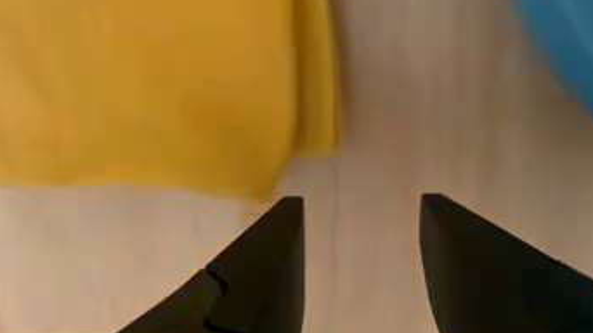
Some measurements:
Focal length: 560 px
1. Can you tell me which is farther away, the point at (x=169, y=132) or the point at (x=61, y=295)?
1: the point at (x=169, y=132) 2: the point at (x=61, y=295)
2
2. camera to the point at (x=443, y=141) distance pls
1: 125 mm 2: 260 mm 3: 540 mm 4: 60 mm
1
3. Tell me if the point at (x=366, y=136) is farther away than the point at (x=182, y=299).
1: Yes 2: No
1
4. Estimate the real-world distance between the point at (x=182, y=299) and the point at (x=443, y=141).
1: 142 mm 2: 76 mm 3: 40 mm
2
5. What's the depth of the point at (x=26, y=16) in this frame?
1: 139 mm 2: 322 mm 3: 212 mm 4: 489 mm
1
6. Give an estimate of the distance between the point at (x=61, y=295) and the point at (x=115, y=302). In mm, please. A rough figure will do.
20 mm
